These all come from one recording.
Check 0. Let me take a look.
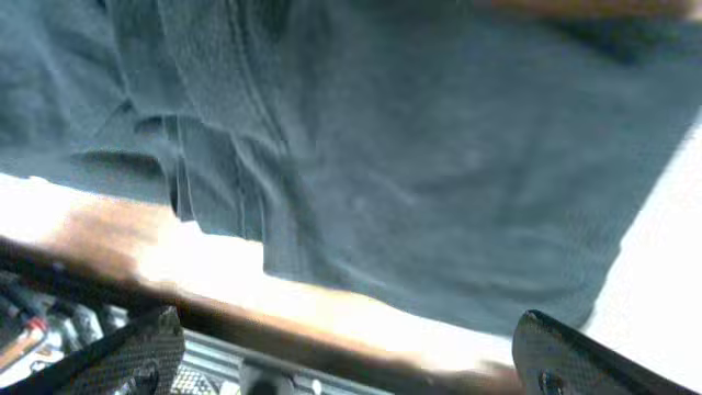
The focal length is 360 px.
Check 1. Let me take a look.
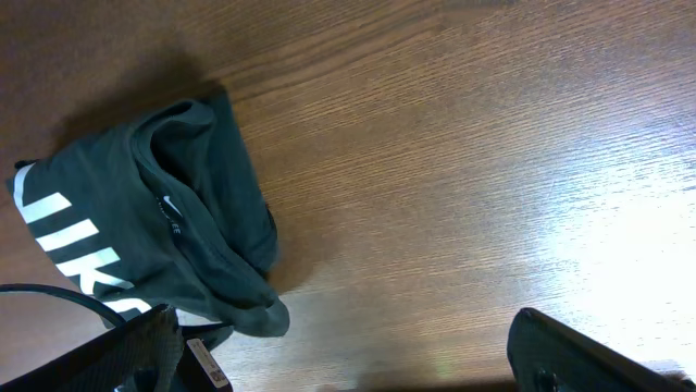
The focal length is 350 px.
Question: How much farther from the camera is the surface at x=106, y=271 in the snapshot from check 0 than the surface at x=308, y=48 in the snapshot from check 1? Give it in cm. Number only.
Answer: 4.9

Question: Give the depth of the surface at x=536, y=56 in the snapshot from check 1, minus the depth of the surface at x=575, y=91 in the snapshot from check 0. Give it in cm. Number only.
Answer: 7.4

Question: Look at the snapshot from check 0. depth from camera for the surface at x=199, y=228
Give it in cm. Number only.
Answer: 25.5

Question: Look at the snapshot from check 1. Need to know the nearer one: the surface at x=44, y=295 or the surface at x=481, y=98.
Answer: surface at x=481, y=98

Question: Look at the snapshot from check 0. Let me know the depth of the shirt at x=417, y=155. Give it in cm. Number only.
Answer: 18.7

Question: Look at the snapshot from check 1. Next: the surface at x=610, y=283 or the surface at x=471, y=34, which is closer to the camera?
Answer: surface at x=471, y=34

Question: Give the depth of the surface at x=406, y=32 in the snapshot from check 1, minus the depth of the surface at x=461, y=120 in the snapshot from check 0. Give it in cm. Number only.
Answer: 6.8

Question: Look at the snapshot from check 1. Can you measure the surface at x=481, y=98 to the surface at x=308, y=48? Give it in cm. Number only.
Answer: 13.0

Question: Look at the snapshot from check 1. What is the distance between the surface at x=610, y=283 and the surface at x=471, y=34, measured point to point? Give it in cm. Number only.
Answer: 21.6

